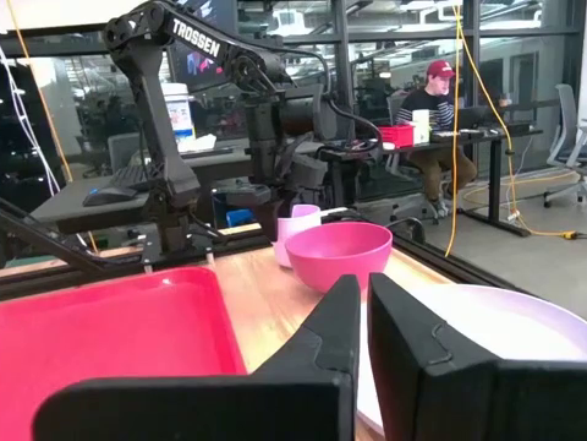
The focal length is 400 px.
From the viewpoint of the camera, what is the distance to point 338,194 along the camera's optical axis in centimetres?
320.7

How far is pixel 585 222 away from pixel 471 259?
1405mm

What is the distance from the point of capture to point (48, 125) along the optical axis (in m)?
3.536

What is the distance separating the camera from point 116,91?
3700 millimetres

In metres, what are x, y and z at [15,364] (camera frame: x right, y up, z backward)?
(-0.320, -0.166, -0.477)

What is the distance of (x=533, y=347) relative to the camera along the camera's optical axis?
15.16 inches

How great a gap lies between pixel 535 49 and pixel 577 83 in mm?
720

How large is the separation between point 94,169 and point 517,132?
3.740 metres

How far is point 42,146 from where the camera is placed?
139.31 inches

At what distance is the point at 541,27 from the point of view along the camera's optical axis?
4.602m

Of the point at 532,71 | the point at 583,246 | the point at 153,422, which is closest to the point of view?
the point at 153,422

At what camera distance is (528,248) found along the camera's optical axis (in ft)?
10.019

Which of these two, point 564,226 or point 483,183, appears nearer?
point 564,226

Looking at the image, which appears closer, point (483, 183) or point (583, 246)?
point (583, 246)

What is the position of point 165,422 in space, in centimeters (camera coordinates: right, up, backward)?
(-1.2, -1.8, -3.7)

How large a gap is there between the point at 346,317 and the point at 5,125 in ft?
13.780

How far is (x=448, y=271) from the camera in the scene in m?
0.575

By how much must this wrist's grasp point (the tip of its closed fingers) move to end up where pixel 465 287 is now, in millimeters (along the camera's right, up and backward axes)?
(184, -60, -346)

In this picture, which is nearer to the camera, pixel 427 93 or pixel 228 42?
pixel 228 42

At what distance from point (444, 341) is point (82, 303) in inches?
25.76

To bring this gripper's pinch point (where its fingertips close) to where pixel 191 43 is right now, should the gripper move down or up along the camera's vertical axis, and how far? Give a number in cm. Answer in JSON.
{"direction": "up", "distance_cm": 28.1}

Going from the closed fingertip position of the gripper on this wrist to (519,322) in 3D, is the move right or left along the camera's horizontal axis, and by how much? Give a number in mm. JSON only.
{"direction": "right", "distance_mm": 226}

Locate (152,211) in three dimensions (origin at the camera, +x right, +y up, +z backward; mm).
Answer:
(-249, 16, -722)

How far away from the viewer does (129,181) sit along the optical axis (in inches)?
44.80

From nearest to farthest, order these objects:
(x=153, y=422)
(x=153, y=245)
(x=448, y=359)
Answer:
(x=153, y=422) < (x=448, y=359) < (x=153, y=245)

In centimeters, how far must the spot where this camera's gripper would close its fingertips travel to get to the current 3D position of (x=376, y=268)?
41.8

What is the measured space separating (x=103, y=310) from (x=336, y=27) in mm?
4259
